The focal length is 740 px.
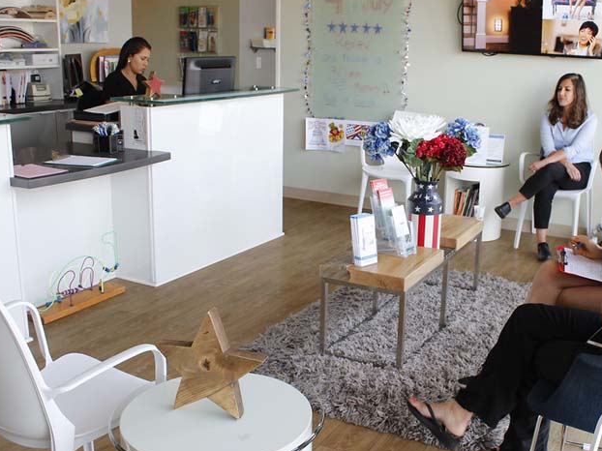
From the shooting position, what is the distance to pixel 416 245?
11.6ft

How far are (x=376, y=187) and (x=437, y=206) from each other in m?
0.38

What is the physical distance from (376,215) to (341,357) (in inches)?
26.7

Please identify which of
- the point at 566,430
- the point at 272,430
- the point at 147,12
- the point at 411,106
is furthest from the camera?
the point at 147,12

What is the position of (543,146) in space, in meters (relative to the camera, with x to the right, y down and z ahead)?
(1.76, -0.57, 5.35)

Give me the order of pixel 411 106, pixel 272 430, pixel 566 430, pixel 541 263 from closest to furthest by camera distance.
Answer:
pixel 272 430, pixel 566 430, pixel 541 263, pixel 411 106

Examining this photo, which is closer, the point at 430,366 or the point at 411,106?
the point at 430,366

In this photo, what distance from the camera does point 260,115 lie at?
5.06 meters

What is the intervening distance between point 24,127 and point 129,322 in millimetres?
2923

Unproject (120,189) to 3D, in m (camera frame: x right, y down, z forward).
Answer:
(-1.05, -0.21, 4.33)

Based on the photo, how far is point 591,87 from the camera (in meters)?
5.46

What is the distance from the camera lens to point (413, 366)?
3316mm

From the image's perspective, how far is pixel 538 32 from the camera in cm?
547

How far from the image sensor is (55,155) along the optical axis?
402 centimetres

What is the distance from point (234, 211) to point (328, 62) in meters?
2.01

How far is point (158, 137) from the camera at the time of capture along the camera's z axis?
425 cm

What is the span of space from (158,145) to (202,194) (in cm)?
51

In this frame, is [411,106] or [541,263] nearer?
[541,263]

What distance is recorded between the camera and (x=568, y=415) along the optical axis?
2.08 m

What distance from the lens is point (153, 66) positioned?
28.9 ft

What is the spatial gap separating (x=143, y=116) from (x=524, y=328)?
257 centimetres

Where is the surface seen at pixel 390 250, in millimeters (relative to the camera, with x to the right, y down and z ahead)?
(416, 115, 3438)

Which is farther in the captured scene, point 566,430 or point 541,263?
point 541,263
